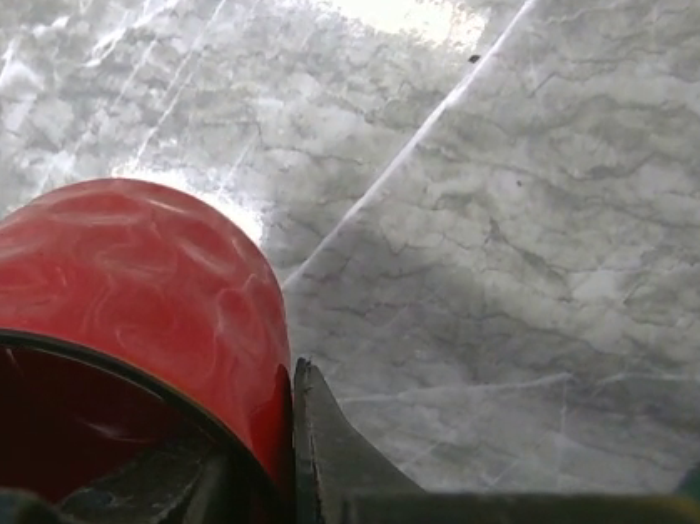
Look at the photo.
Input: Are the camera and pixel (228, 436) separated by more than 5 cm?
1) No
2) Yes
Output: 2) Yes
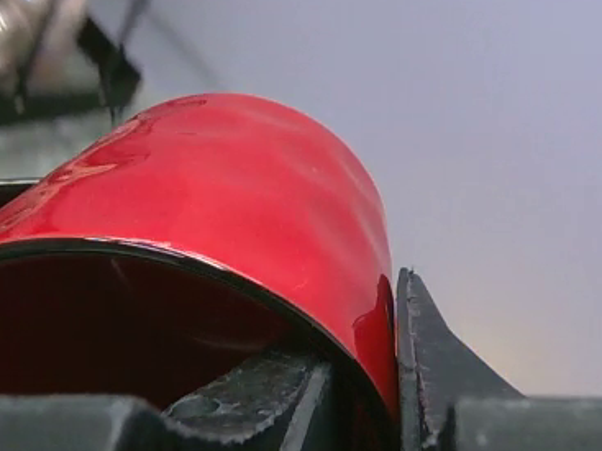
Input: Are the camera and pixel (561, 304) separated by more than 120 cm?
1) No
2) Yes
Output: 1) No
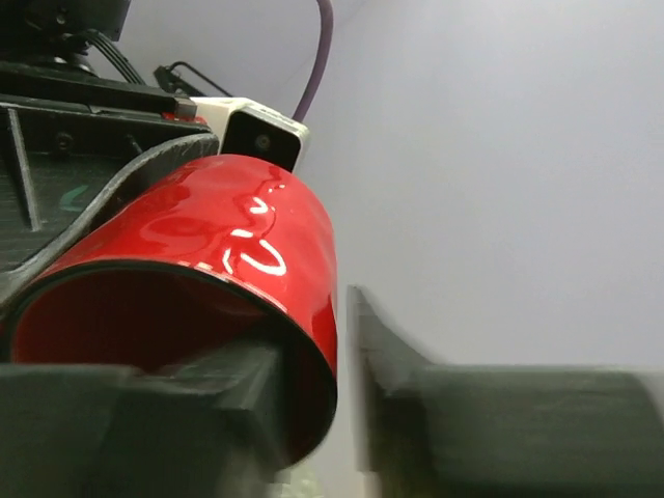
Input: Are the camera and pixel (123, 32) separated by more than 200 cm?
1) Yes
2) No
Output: 2) No
